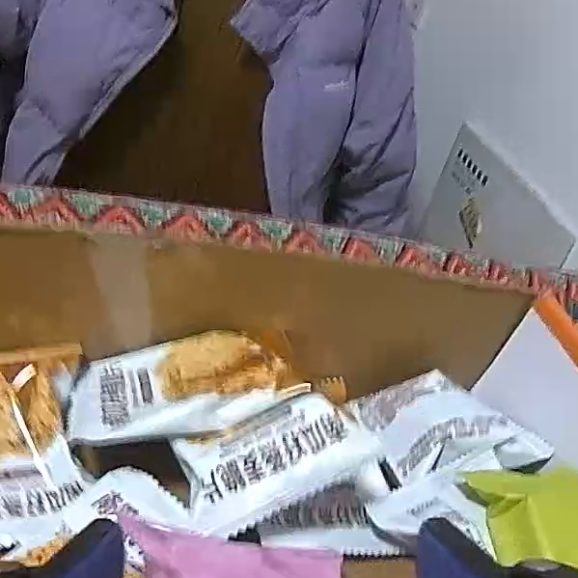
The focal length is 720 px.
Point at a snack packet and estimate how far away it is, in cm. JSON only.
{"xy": [194, 385], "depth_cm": 23.8}
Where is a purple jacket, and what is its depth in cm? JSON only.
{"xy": [71, 11], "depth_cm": 83.5}
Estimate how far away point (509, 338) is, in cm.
31.0
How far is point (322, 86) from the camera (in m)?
0.909
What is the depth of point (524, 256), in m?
1.119
